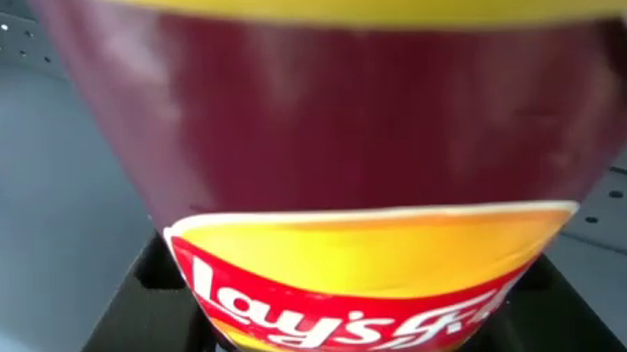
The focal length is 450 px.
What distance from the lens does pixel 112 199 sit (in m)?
0.302

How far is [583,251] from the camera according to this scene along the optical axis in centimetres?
26.1

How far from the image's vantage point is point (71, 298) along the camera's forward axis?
0.265 meters

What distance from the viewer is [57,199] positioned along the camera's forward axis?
303 mm

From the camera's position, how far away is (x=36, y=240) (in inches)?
11.32

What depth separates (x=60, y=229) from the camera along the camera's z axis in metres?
0.291

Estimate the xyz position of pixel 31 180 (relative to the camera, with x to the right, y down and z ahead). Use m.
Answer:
(-0.201, 0.003, 0.311)

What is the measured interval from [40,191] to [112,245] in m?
0.074

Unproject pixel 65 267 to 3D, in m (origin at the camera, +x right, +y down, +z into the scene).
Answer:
(-0.156, 0.057, 0.277)

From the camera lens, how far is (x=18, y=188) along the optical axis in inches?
12.16

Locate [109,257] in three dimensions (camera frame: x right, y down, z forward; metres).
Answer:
(-0.128, 0.051, 0.279)

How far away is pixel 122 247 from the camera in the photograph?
0.924ft

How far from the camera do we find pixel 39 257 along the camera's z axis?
0.923 ft
